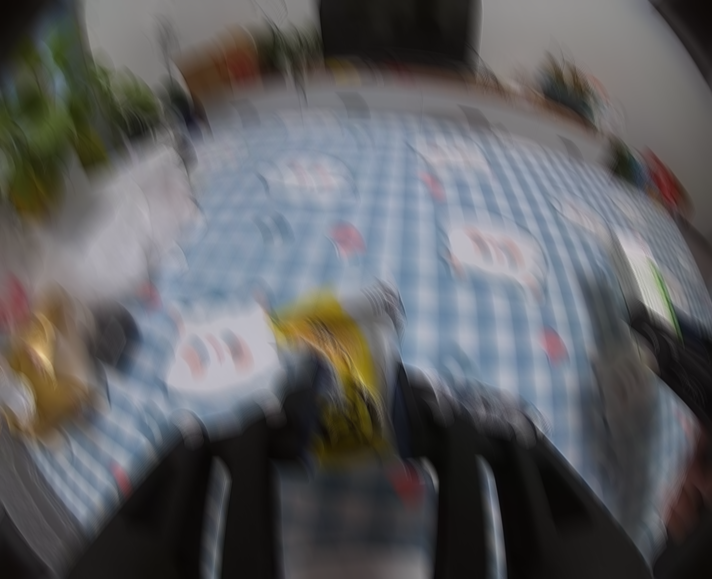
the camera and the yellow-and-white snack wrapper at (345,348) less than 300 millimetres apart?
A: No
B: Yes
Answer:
B
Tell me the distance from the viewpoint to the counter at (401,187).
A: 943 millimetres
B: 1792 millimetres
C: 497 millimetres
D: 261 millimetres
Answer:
D
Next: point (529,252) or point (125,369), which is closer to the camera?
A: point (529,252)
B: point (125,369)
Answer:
B
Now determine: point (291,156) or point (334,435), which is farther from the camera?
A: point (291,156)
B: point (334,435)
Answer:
A
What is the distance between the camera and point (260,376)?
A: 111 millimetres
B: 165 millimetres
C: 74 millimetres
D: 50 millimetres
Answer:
B
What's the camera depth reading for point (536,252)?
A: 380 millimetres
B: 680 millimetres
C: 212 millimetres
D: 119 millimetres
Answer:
C
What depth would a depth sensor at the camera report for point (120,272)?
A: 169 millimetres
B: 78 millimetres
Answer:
A
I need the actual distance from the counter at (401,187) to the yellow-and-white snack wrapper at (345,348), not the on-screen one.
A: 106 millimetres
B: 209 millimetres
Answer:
B
